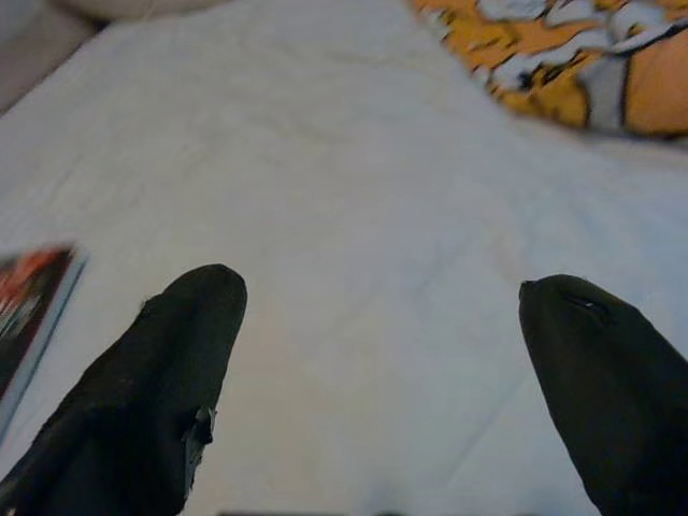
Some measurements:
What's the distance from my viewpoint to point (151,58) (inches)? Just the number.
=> 31.8
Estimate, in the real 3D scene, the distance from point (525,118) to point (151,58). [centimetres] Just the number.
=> 68.8
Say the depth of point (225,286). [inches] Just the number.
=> 3.7
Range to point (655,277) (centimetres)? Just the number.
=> 31.2
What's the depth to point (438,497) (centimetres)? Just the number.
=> 24.9
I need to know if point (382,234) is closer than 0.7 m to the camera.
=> yep
